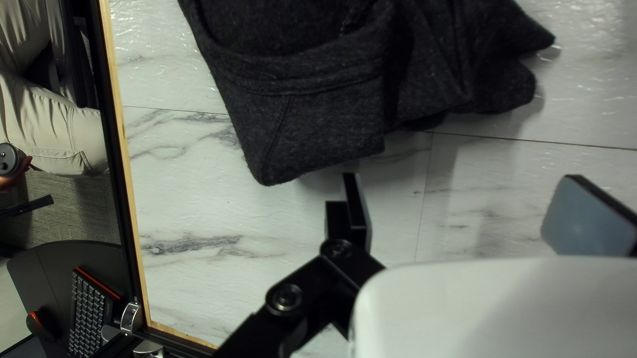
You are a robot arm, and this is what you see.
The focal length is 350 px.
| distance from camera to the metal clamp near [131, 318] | 18 in |
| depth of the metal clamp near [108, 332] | 18 in |
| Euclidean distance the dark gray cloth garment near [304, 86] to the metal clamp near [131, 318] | 17 in |
